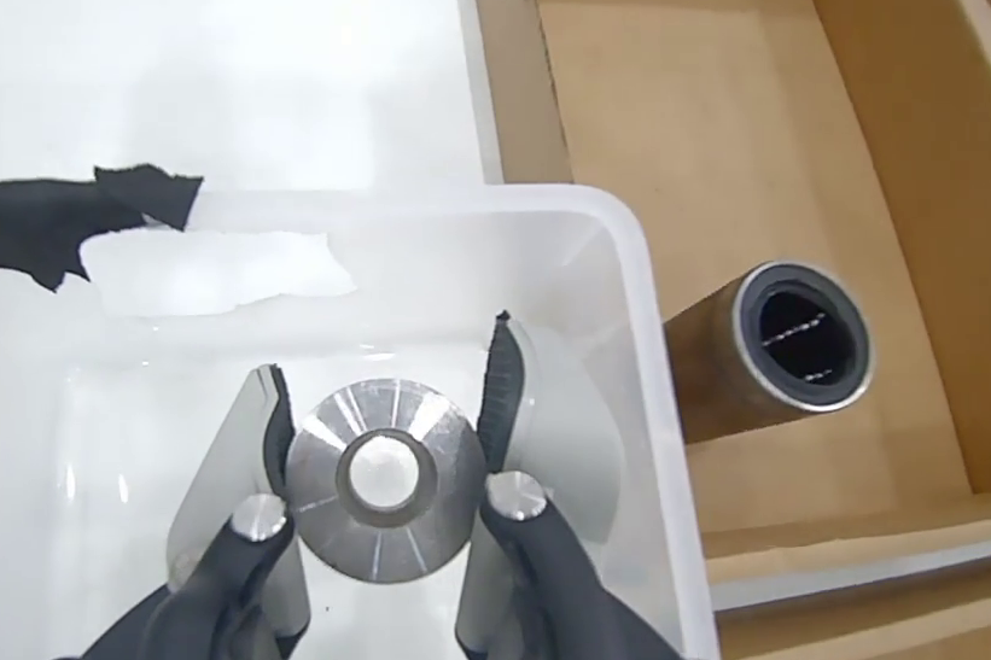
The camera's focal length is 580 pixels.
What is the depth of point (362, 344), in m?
0.23
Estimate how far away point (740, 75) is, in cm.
29.1
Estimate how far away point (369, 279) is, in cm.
18.3
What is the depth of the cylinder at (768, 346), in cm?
18.2
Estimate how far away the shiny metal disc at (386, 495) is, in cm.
11.1
